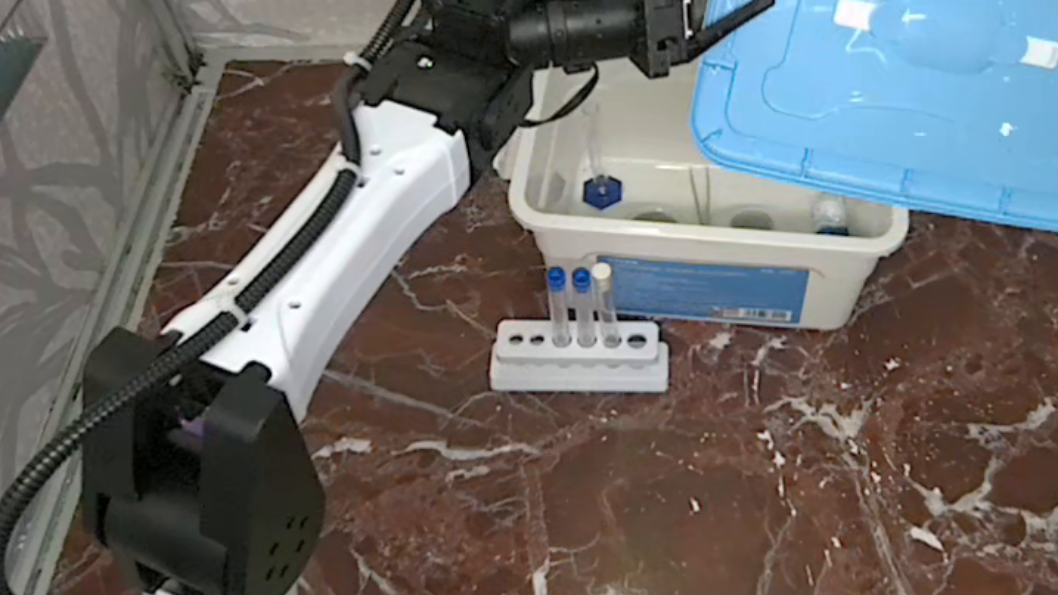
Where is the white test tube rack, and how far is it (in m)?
(531, 358), 0.967 m
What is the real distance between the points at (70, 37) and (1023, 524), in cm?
99.7
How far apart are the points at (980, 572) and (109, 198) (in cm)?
92.6
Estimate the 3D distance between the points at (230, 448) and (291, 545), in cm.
7.9
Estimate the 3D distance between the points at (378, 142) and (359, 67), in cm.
8.0
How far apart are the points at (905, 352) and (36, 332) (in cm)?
81.0
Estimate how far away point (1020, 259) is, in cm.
107.1
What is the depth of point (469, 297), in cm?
104.6
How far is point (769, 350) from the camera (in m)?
1.011
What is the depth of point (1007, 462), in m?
0.938
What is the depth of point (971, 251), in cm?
108.6
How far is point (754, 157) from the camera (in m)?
0.765
